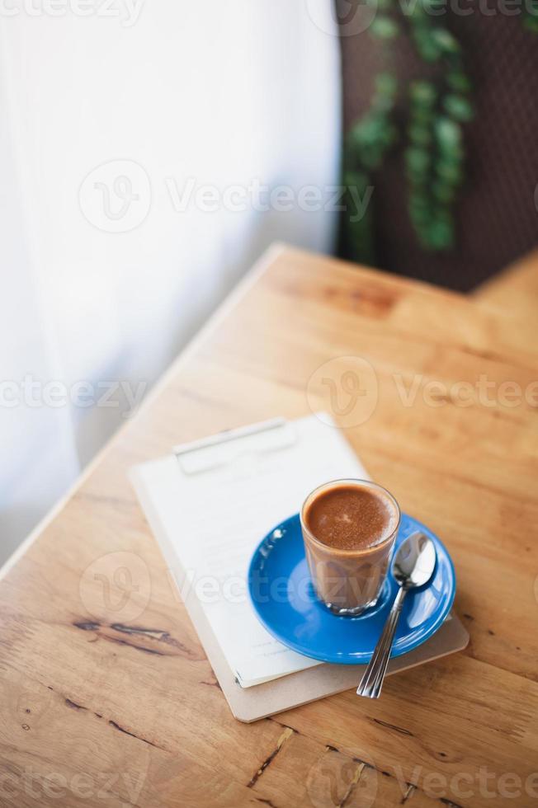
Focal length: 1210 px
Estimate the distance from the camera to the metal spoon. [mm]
809 millimeters

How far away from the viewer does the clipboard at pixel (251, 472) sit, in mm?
899 millimeters

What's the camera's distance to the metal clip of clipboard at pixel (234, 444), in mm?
919 millimeters

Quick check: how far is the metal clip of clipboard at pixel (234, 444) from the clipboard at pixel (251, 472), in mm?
31 millimeters

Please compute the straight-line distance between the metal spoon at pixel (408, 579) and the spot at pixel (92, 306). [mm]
395 millimeters

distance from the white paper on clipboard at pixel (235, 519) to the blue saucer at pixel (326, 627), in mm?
116 millimeters

